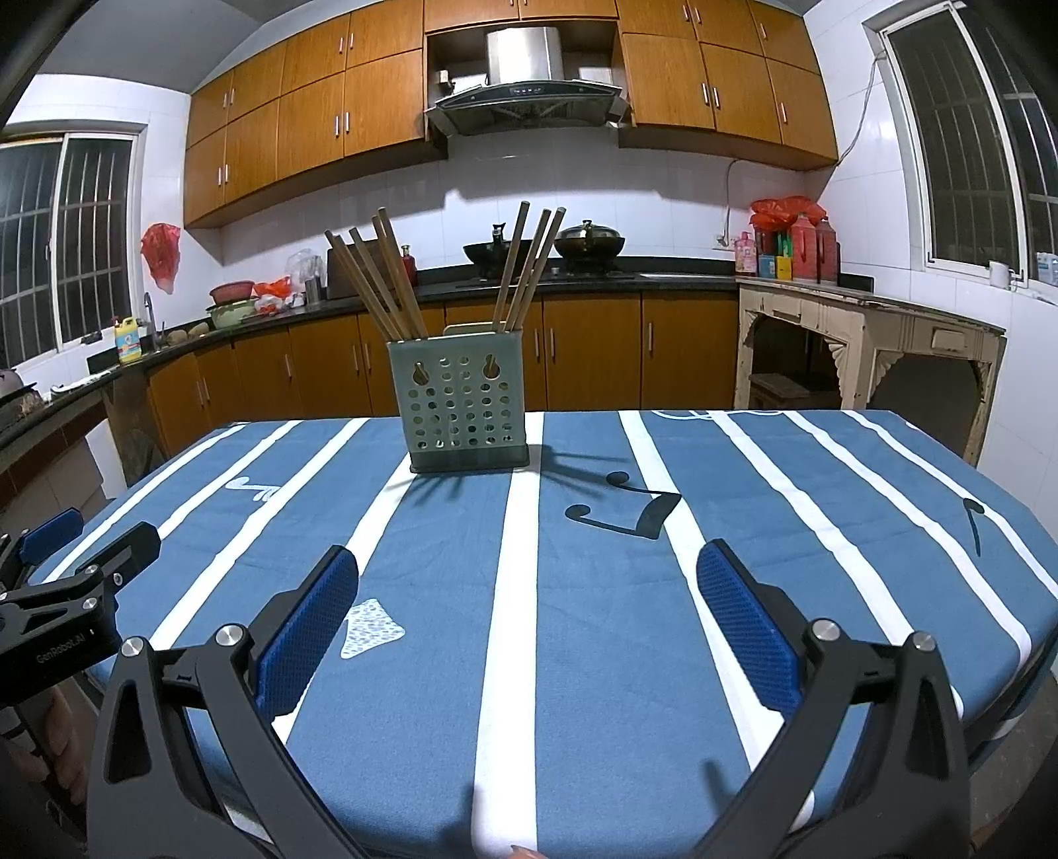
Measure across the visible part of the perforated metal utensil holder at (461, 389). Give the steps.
True size ≈ 12.7 cm
Opposite edges: (398, 402), (523, 393)
Apparent size = √((523 − 398)² + (402 − 393)²) = 125 px
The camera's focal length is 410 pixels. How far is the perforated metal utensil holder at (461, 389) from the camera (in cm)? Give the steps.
Distance = focal length × true size / apparent size = 410 × 12.7 / 125 = 41.7 cm
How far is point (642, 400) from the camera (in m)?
1.61
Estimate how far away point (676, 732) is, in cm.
15.3
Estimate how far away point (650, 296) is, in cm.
145.2
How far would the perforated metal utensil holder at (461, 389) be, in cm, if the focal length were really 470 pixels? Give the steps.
Distance = focal length × true size / apparent size = 470 × 12.7 / 125 = 47.8 cm
